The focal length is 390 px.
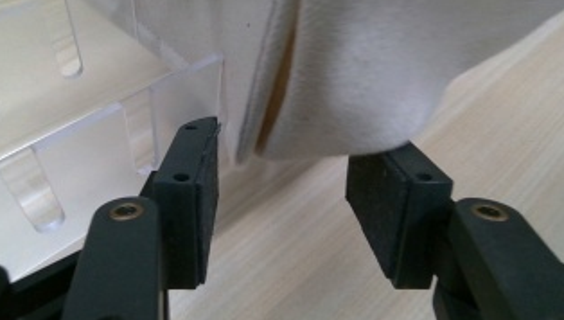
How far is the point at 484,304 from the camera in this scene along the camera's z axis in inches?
2.48

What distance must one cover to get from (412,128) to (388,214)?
2.0 cm

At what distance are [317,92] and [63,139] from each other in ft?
0.25

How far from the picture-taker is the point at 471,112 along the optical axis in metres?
0.23

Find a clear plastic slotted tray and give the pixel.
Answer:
(13, 115)

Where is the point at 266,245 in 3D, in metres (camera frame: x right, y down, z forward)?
(-0.007, 0.037, 0.171)

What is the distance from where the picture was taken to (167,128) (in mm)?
142

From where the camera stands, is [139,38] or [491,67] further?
[491,67]

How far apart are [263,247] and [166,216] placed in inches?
3.73

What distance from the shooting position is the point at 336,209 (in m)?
0.18

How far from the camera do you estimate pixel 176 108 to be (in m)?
0.14

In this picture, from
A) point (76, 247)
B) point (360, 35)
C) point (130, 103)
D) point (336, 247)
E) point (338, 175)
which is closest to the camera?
point (360, 35)

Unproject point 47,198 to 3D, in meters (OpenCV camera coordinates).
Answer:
(-0.076, 0.013, 0.122)

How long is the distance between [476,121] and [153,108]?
0.18m

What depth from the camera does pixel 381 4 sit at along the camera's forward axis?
76 mm

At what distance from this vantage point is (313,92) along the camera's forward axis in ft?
0.29

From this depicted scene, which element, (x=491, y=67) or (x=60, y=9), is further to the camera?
(x=491, y=67)

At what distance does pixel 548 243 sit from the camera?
19.0 cm
